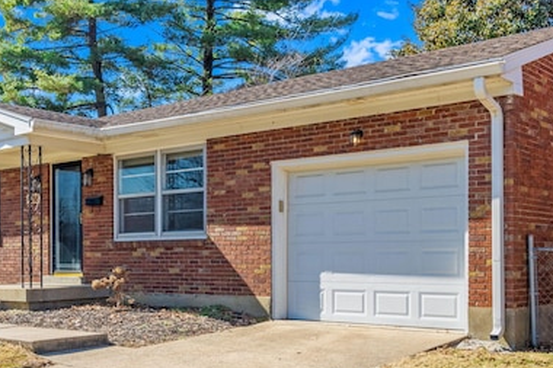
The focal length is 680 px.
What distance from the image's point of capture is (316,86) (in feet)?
32.2

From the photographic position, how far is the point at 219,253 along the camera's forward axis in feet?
33.7

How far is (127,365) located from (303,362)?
1.78 meters

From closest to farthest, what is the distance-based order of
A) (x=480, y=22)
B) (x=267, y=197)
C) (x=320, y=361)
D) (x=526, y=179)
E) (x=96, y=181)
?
(x=320, y=361) < (x=526, y=179) < (x=267, y=197) < (x=96, y=181) < (x=480, y=22)

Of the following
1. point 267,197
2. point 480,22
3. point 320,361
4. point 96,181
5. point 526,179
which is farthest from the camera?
point 480,22

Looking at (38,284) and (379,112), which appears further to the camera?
(38,284)

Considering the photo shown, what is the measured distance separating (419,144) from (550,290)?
7.99 ft

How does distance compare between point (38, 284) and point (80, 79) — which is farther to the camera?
point (80, 79)

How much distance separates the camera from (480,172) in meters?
7.97

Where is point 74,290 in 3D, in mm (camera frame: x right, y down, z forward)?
(-3356, 1768, 11057)

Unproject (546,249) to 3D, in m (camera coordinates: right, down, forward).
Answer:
(3.09, 0.76, 7.97)

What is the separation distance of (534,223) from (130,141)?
21.2 feet

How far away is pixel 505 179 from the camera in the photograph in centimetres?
783

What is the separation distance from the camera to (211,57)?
24.3 m

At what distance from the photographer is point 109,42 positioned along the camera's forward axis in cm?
2342

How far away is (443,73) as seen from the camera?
305 inches

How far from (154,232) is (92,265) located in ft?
5.24

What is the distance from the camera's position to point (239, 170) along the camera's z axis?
10.1m

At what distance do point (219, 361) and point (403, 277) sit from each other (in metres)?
2.87

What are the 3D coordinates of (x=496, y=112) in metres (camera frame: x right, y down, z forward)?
(2.48, -0.80, 7.87)

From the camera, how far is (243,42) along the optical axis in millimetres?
23952

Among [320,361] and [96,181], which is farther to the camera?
[96,181]

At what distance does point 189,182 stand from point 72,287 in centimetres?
266
